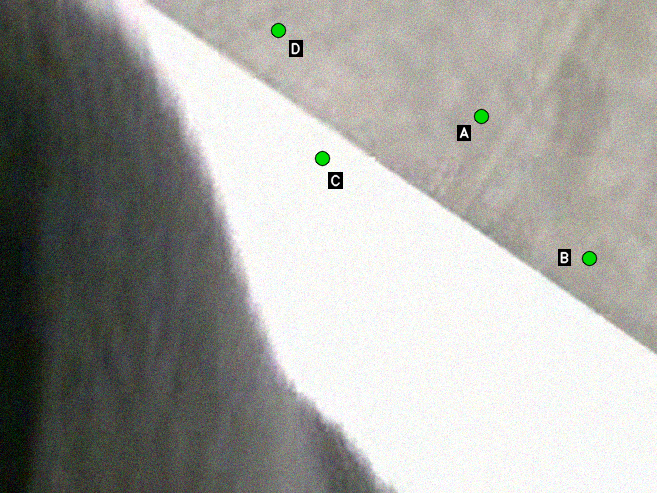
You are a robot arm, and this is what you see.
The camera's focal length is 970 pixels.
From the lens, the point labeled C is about 0.602 m away.
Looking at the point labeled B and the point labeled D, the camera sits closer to the point labeled B.
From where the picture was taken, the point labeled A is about 0.612 m away.
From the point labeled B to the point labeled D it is 0.269 m.
